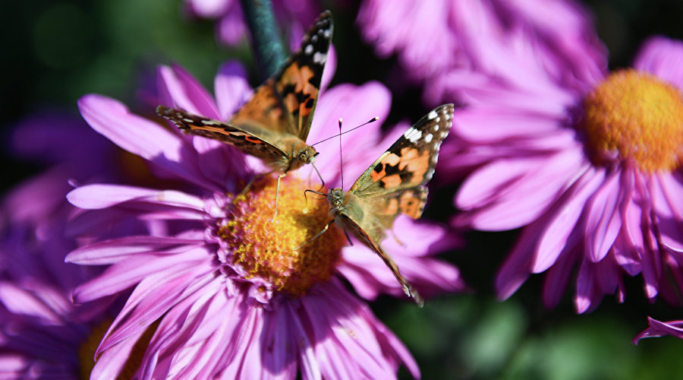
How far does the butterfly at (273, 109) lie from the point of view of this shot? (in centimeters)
19.6 centimetres
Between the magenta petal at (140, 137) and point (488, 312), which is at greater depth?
Point (488, 312)
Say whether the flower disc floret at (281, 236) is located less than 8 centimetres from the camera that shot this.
No
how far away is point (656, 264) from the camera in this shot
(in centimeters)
18.3 centimetres
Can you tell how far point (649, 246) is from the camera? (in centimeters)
18.7 centimetres
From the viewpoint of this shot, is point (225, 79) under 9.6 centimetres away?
No
